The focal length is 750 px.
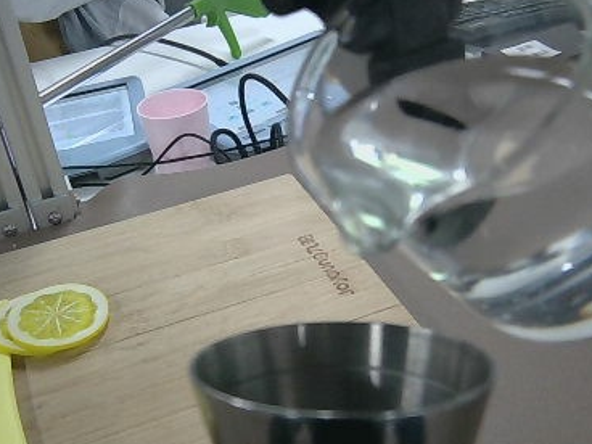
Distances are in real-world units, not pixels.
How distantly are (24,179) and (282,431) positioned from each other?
0.477 m

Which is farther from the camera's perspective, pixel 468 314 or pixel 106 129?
pixel 106 129

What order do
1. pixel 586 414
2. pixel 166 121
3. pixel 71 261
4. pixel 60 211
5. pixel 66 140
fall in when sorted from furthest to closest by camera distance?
pixel 66 140 > pixel 166 121 > pixel 60 211 > pixel 71 261 > pixel 586 414

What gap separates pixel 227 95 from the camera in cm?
92.9

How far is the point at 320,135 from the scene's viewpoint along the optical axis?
127mm

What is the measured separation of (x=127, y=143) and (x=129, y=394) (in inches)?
19.13

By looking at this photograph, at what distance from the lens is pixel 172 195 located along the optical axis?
1.876 ft

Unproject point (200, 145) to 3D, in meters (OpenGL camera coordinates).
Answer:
(-0.099, 0.079, -0.774)

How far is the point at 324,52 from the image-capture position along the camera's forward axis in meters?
0.125

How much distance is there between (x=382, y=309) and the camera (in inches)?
16.62

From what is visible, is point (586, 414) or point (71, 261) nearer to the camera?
point (586, 414)

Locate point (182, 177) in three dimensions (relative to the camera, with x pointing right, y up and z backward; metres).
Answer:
(-0.091, 0.035, -0.597)

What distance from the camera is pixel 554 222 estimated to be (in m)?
0.122

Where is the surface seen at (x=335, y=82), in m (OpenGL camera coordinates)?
(0.007, 0.024, -0.128)

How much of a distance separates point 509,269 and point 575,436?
0.876ft

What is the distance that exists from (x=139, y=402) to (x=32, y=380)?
0.213ft

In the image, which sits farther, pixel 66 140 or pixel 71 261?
pixel 66 140

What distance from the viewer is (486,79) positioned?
11.6 cm

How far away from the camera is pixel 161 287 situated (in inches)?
18.02

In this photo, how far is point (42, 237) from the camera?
536 mm

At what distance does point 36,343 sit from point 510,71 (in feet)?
1.155

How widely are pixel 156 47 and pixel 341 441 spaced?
110.6cm

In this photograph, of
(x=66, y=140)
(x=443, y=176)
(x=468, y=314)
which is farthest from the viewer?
(x=66, y=140)
